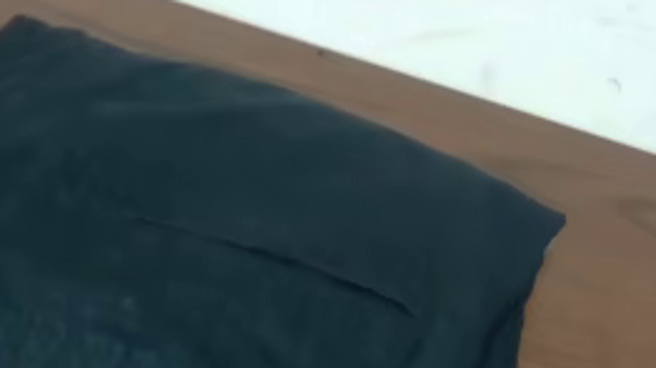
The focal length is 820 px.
distance camera to point column 381, row 16 - 587 millimeters
point column 524, row 219 camera depth - 379 millimeters
point column 344, row 171 camera distance - 368 millimeters
